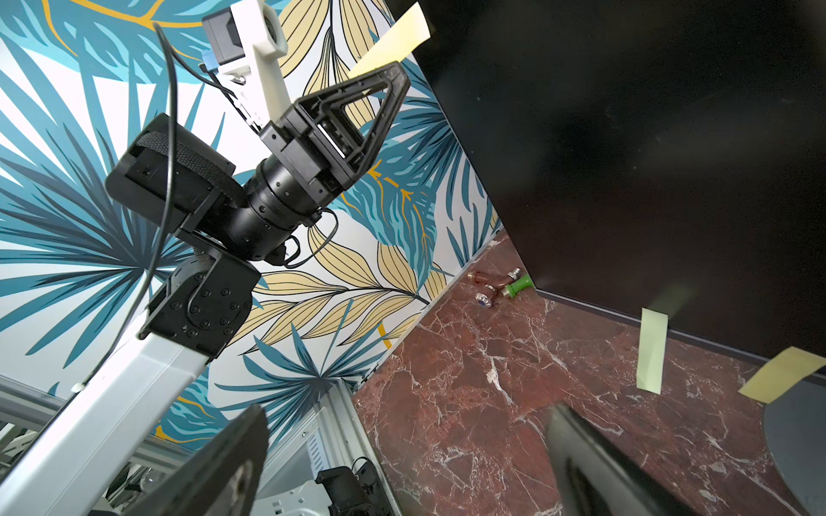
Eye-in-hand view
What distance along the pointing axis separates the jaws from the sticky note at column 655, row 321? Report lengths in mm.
160
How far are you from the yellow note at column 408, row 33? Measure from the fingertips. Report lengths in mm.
214
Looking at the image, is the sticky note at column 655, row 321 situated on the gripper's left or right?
right
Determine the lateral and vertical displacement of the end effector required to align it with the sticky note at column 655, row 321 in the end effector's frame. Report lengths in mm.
right 237; down 90
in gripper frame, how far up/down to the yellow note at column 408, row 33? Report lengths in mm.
up 125
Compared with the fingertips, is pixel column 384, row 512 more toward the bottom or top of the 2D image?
bottom
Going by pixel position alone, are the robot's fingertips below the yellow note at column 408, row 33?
yes
